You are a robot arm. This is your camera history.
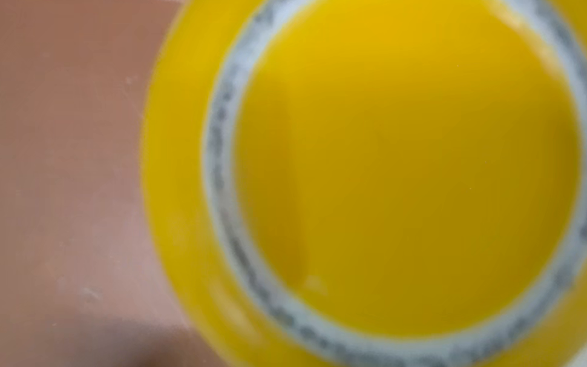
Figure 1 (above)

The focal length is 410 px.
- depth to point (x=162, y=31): 160 mm
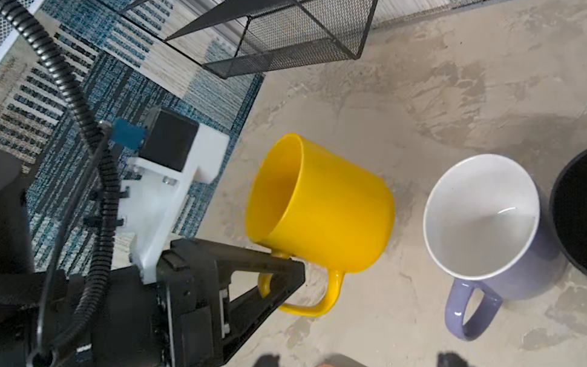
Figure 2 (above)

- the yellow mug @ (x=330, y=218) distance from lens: 287 mm
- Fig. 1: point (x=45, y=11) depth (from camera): 168 mm
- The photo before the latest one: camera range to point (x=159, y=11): 158 mm
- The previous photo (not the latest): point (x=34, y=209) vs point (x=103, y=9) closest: point (x=103, y=9)
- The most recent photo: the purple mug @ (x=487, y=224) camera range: 346 mm
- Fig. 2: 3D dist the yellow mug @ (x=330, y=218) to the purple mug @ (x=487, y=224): 159 mm
